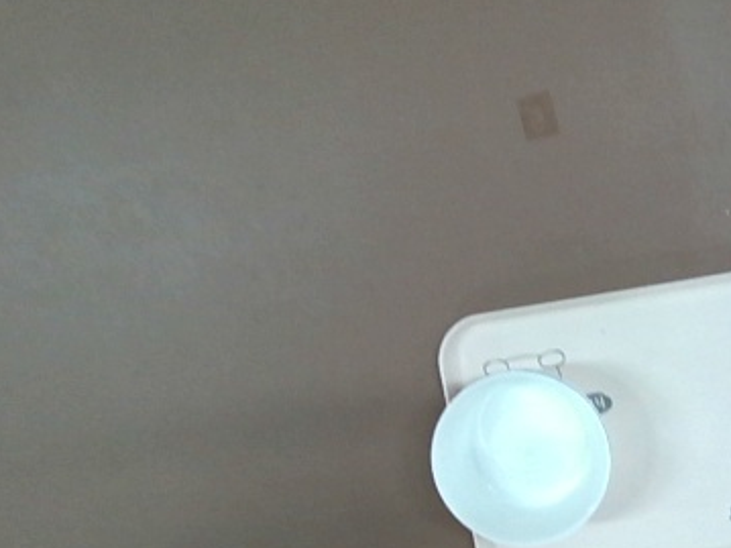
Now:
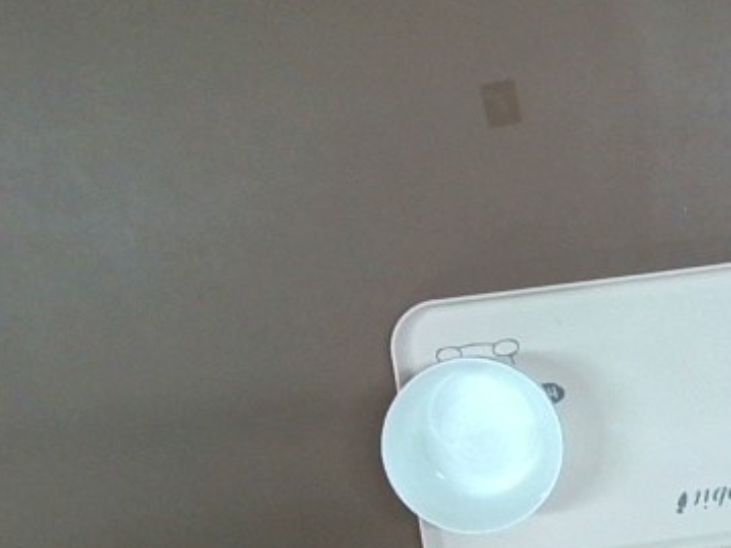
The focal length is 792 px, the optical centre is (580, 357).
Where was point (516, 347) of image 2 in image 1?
[562, 358]
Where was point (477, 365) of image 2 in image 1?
[523, 378]
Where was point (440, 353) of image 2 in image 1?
[488, 366]
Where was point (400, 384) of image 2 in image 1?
[448, 397]
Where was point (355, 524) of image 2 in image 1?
[411, 537]
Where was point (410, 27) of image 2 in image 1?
[446, 46]
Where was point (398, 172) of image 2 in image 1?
[439, 189]
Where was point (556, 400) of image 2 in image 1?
[604, 410]
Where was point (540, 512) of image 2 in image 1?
[592, 521]
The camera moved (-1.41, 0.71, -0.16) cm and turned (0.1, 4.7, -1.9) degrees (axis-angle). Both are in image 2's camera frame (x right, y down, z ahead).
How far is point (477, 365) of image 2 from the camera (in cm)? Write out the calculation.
Same point in image 1: (523, 378)
Lens distortion: small
Corrected for the turn = (523, 378) rotated by (-0.1, -4.7, 1.9) degrees = (456, 377)
Parallax in x = 456 − 477 = -21 px
Pixels from centre = 456 − 580 = -124 px
Depth = (focal length × move right − pixels from centre × move ahead) / parallax = (792 × (-1.41) − (-124) × (-0.16)) / (-21) = (-1116.72 − 19.84) / (-21) = -1136.56 / (-21) = 54.1 cm
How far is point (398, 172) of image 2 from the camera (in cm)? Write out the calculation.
Same point in image 1: (439, 189)
Lens distortion: small
Corrected for the turn = (439, 189) rotated by (-0.1, -4.7, 1.9) degrees = (377, 182)
Parallax in x = 377 − 398 = -21 px
Pixels from centre = 377 − 580 = -203 px
Depth = (focal length × move right − pixels from centre × move ahead) / parallax = (792 × (-1.41) − (-203) × (-0.16)) / (-21) = (-1116.72 − 32.48) / (-21) = -1149.2 / (-21) = 54.7 cm
